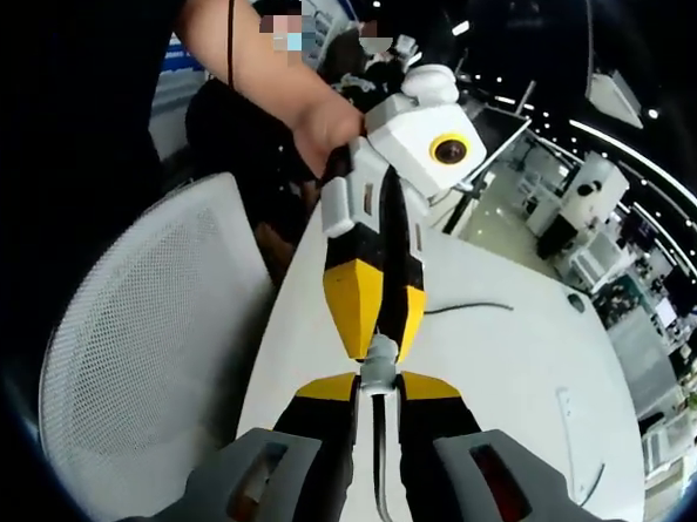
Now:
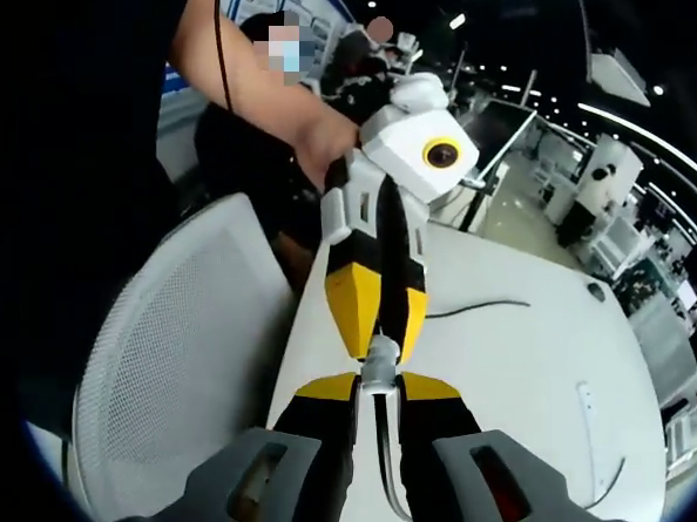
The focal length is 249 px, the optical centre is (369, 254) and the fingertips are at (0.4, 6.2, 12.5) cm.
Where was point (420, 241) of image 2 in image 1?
[420, 237]
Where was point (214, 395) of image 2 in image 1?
[186, 386]
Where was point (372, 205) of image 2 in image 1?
[375, 198]
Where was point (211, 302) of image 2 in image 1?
[188, 286]
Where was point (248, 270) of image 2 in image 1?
[228, 257]
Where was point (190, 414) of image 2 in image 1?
[161, 404]
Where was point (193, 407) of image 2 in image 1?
[164, 396]
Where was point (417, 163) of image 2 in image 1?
[423, 157]
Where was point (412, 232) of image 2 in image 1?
[412, 228]
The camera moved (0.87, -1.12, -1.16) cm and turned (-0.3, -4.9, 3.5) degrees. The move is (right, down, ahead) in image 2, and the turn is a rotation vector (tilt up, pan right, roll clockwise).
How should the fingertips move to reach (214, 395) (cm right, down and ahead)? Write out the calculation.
Same point in image 1: (186, 386)
Lens distortion: too large to triangulate
Depth ≈ 21.5 cm
Right of the camera ≈ -18.4 cm
Down from the camera ≈ 16.7 cm
Offset = (right, down, depth) - fingertips = (-18.4, 16.7, 21.5) - (0.4, 6.2, 12.5) = (-18.8, 10.5, 9.0) cm
Is that point where the fingertips would close? no
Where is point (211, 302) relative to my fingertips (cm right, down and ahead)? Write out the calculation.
Same point in image 1: (188, 286)
Lens distortion: too large to triangulate
Depth ≈ 25.3 cm
Right of the camera ≈ -19.1 cm
Down from the camera ≈ 5.8 cm
Offset = (right, down, depth) - fingertips = (-19.1, 5.8, 25.3) - (0.4, 6.2, 12.5) = (-19.5, -0.4, 12.8) cm
Is that point where the fingertips would close? no
